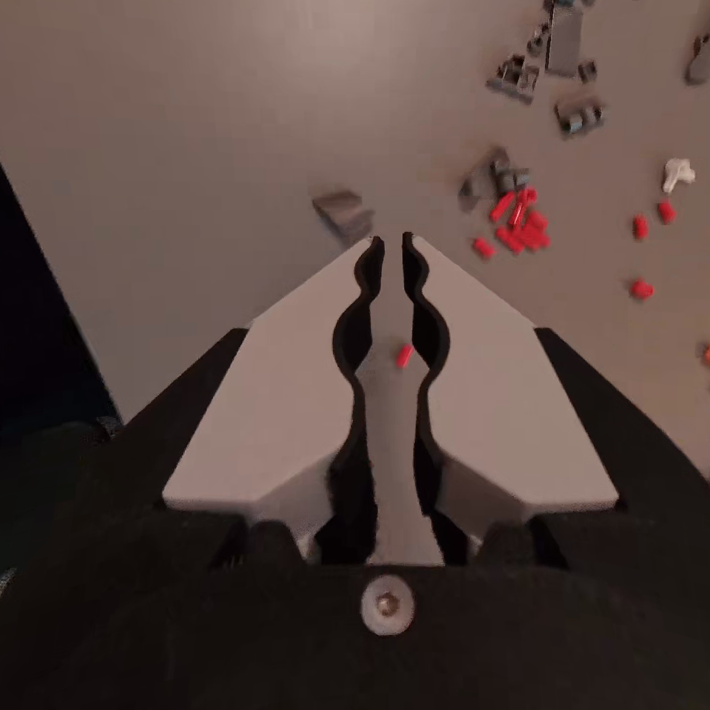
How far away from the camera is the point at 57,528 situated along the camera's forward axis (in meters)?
0.068

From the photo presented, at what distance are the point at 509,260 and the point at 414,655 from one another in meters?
0.191

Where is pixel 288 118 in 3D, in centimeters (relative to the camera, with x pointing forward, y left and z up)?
(19.3, 2.9, 10.5)

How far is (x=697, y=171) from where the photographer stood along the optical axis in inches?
8.43

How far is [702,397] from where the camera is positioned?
0.766 ft

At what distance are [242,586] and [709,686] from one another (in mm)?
47

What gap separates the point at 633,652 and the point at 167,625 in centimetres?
4.7

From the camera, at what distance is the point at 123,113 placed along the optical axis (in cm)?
18.7

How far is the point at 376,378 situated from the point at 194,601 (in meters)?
0.163

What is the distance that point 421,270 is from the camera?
0.112 m

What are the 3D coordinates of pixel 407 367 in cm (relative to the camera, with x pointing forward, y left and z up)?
(21.6, -2.5, -0.4)

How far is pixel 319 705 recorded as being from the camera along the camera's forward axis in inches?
1.91

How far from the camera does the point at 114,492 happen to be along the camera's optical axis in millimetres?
71

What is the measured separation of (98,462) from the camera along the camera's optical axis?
0.245 feet

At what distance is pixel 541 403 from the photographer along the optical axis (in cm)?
7.8

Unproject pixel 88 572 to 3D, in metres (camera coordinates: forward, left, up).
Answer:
(0.063, 0.031, -0.025)
